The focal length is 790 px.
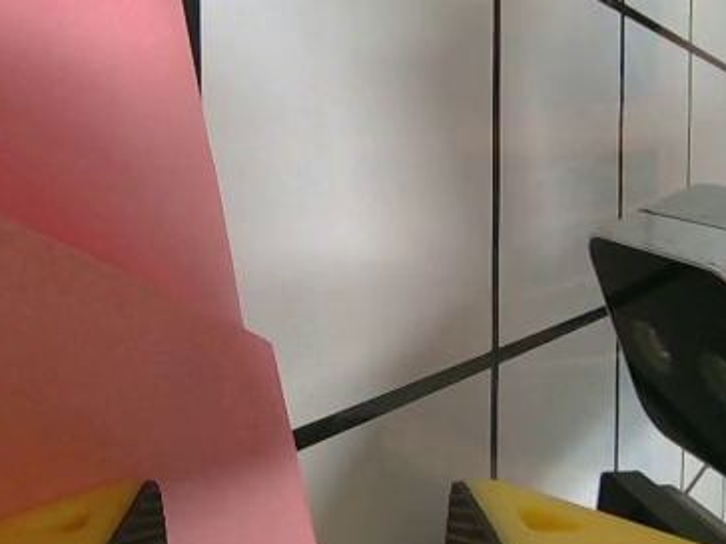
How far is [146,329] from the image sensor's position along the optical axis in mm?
91

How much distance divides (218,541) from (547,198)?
144 mm

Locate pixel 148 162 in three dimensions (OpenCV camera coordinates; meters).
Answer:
(-0.028, -0.014, 0.099)

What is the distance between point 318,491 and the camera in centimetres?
13.7

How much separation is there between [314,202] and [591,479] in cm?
17.3

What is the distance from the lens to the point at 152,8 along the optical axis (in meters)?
0.098

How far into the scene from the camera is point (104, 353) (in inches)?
3.39

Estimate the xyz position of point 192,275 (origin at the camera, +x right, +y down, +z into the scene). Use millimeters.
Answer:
(-23, 1, 107)

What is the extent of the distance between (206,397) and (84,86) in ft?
0.135

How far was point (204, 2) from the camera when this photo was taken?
10.7cm

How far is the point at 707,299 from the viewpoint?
123 mm

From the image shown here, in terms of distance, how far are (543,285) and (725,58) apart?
26.0 centimetres

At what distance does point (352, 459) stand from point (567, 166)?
0.122 metres

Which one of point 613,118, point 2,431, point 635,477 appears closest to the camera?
point 2,431

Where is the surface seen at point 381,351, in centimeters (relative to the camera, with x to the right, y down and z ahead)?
(0.3, 1.5, 15.2)

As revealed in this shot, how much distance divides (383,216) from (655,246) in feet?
0.154

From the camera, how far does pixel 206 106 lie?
10.9 cm

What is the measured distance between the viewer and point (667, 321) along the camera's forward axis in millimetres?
138

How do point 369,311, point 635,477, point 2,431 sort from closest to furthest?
point 2,431, point 369,311, point 635,477

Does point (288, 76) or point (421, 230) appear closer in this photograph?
point (288, 76)

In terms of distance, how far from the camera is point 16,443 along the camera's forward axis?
3.08 inches

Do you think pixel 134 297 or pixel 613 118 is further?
pixel 613 118

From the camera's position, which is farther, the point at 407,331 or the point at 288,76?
the point at 407,331
